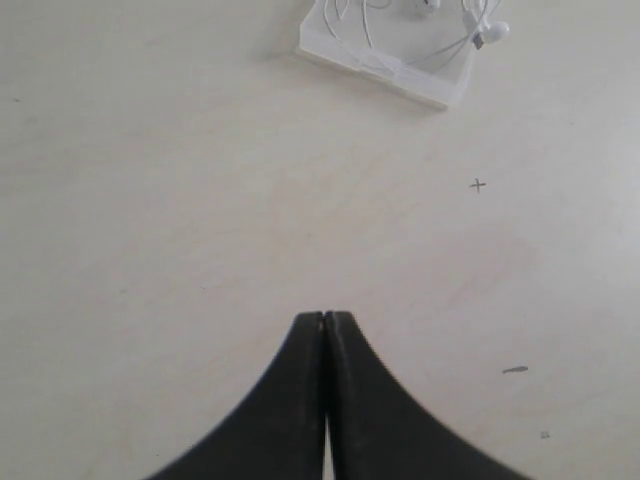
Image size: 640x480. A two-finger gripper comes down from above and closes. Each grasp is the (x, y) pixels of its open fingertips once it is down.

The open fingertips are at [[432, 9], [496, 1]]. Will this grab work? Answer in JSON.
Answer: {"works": false, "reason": "misses"}

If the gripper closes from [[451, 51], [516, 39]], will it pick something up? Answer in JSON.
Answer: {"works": true}

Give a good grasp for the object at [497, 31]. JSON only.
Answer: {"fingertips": [[459, 28], [513, 53]]}

